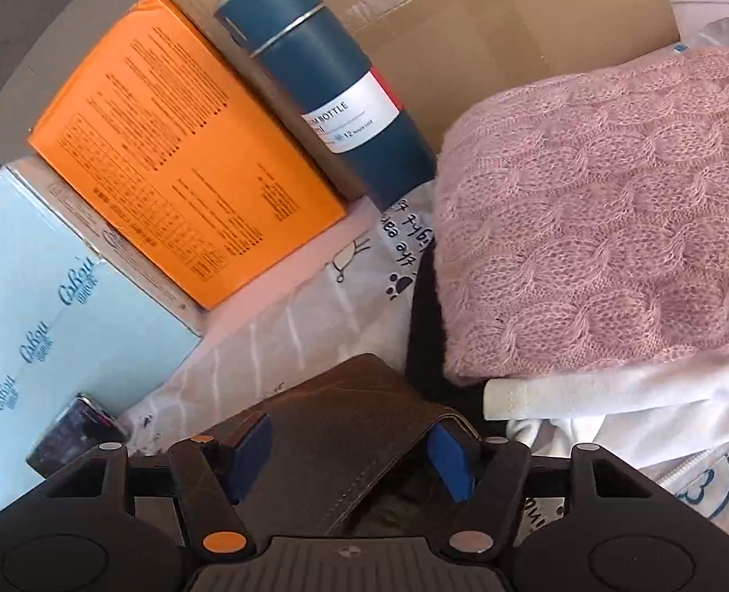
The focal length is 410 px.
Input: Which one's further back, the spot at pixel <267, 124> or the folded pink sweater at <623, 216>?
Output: The spot at pixel <267, 124> is farther.
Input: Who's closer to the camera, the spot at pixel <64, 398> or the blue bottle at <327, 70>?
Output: The blue bottle at <327, 70> is nearer the lens.
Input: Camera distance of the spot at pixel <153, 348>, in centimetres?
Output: Roughly 38.5 centimetres.
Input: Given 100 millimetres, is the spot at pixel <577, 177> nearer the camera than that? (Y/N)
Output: N.
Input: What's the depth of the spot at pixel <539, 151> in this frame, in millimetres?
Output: Maybe 152 millimetres.
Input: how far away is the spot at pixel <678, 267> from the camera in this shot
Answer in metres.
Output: It's roughly 0.107 metres from the lens.
